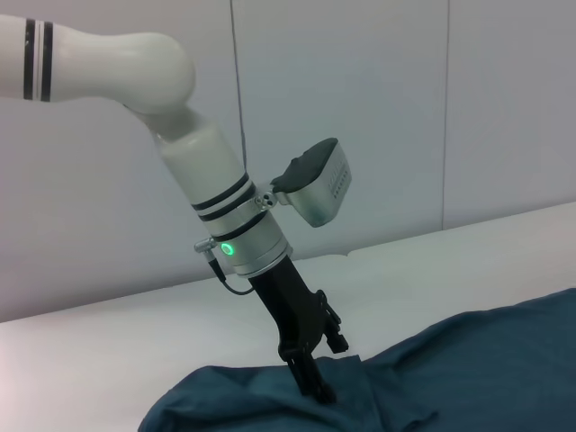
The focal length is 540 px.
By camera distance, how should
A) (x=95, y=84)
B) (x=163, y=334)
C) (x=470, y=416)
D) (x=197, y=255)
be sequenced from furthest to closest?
(x=197, y=255) > (x=163, y=334) > (x=470, y=416) > (x=95, y=84)

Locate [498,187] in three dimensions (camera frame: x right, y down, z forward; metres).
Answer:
(0.394, -0.058, 1.058)

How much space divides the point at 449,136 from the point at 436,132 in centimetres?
2.9

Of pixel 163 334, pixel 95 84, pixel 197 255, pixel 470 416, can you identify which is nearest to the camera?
pixel 95 84

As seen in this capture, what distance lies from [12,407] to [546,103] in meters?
0.985

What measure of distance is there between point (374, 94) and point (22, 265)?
0.593 m

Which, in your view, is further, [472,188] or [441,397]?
[472,188]

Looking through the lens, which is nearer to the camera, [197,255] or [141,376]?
[141,376]

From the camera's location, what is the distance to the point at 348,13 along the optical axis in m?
0.833

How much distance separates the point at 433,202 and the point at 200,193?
635mm

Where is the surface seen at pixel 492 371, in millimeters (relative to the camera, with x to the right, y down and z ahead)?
(212, 164, 585)

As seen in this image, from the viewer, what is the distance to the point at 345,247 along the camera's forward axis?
961 mm

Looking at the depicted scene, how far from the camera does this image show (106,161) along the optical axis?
2.547ft

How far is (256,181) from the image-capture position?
856mm

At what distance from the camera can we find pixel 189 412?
53.9cm

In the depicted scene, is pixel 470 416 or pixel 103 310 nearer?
pixel 470 416

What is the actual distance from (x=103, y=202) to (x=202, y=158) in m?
0.386

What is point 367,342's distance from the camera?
66.0cm

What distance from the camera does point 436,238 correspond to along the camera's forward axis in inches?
39.40

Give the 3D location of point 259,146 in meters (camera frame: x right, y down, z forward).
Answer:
(-0.053, -0.110, 0.841)

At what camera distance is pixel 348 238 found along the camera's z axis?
0.957 metres

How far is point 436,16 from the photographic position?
891 mm

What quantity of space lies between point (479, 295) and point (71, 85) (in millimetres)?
592
